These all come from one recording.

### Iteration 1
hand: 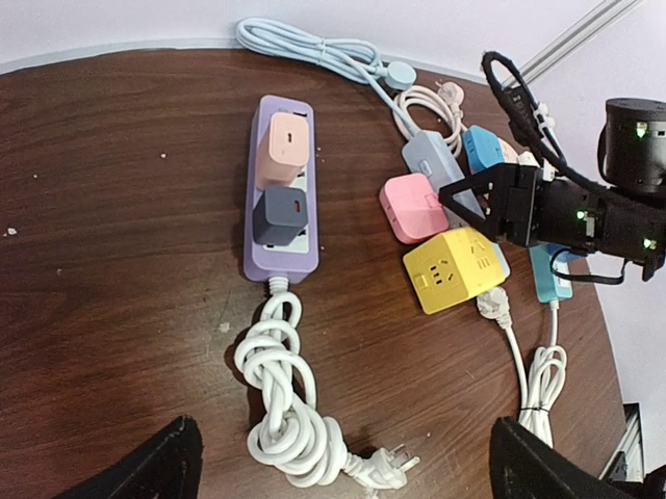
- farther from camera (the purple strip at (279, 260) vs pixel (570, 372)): pixel (570, 372)

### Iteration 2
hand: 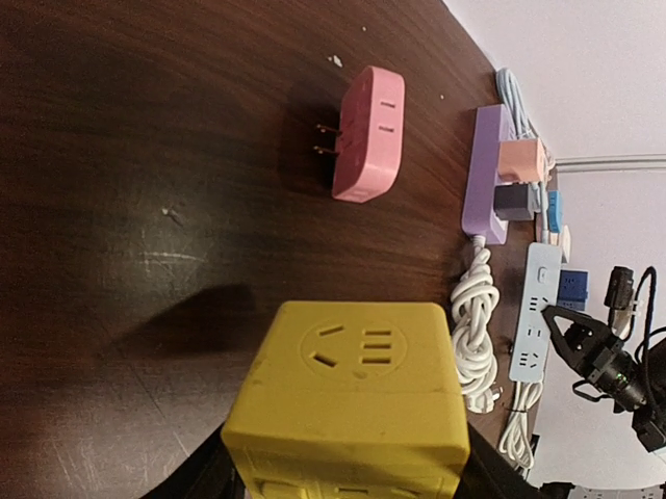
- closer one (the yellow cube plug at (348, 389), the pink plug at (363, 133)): the yellow cube plug
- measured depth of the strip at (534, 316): 0.383 metres
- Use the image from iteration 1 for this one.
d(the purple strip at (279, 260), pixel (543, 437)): 0.340 metres
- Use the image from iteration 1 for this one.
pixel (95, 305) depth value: 0.199 metres
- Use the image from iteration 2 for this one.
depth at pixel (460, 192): 0.318 metres
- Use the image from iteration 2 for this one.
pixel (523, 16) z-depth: 0.328 metres
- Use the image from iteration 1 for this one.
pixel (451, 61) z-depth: 0.507 metres
